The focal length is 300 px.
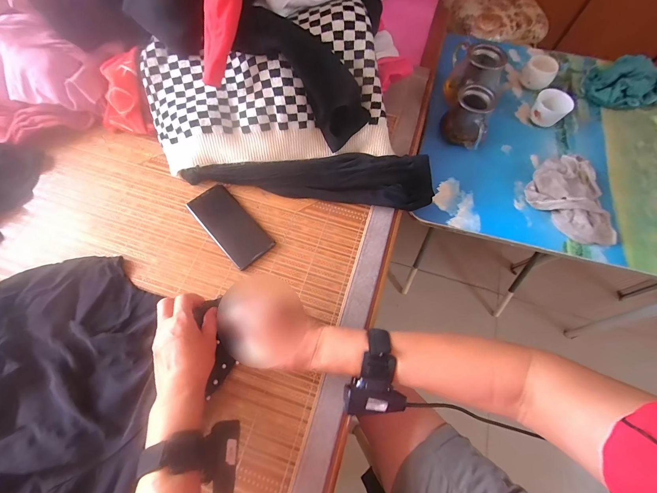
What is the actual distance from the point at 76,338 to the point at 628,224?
950mm

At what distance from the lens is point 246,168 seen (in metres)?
0.526

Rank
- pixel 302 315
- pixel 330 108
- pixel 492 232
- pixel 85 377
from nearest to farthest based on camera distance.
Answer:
pixel 302 315 → pixel 85 377 → pixel 330 108 → pixel 492 232

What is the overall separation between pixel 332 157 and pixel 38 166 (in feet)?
1.773

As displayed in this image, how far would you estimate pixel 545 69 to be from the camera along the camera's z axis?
681 mm

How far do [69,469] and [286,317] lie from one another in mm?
310

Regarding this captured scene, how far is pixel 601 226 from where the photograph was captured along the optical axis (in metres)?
0.549

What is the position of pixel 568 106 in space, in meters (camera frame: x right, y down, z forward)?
(0.503, -0.294, 0.618)

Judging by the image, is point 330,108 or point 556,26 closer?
point 330,108

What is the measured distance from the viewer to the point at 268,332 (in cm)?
34.7

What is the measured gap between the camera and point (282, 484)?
1.186 feet

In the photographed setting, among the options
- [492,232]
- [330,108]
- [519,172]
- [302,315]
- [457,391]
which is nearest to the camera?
[457,391]

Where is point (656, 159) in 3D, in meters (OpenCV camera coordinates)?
(0.695, -0.185, 0.626)

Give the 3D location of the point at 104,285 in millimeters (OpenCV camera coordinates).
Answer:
(-341, 59, 450)

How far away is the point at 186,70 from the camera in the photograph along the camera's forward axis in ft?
1.718

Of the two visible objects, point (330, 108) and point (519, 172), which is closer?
point (330, 108)

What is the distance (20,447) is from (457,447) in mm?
561

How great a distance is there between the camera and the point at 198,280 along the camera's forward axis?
464 millimetres

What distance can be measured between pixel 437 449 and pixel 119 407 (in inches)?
17.42

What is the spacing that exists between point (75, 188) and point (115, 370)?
1.121 ft

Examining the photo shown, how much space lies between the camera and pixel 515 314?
1206mm

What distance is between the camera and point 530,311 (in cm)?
116.7
